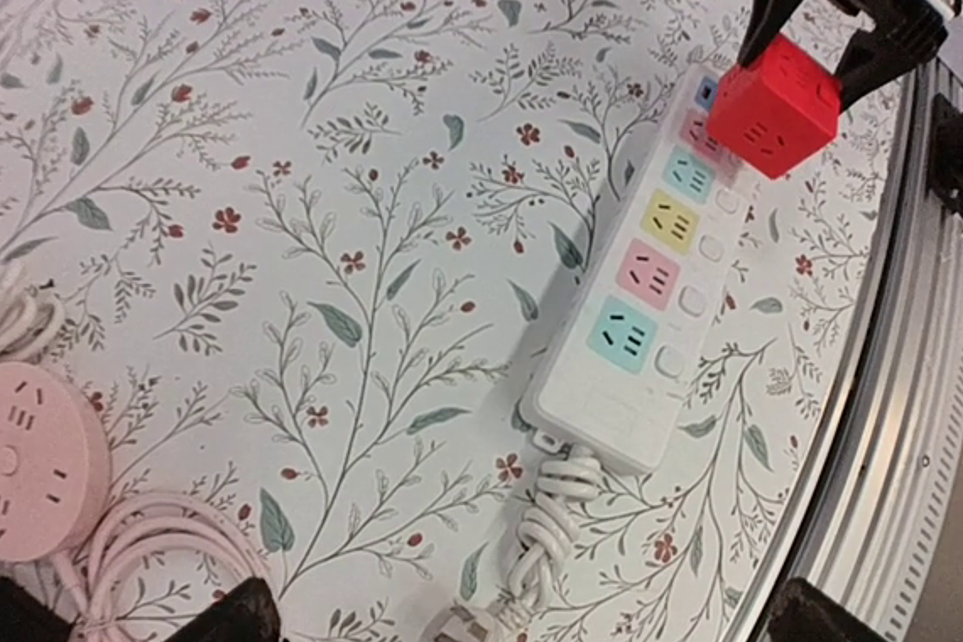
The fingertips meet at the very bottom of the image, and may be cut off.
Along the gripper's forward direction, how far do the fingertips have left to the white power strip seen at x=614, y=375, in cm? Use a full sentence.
Along the gripper's pointing direction, the white power strip seen at x=614, y=375 lies ahead of the fingertips by 19.7 cm.

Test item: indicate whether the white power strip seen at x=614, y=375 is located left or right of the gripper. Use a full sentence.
To line up with the white power strip seen at x=614, y=375, the gripper must shift right.

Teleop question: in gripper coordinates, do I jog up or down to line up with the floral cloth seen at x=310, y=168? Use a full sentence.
For pointing at the floral cloth seen at x=310, y=168, the required vertical shift in the tool frame is up.

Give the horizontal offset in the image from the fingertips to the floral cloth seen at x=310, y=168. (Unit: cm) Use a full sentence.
The lateral shift required before the jaws line up with the floral cloth is 12.8 cm left.

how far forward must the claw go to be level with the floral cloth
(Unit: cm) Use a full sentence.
The forward offset of the floral cloth from the gripper's fingertips along the gripper's pointing direction is 26.4 cm.

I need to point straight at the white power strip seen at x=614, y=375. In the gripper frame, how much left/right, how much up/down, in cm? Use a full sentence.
The sideways and vertical offset from the gripper's axis to the white power strip seen at x=614, y=375 is 4.6 cm right and 6.2 cm down.

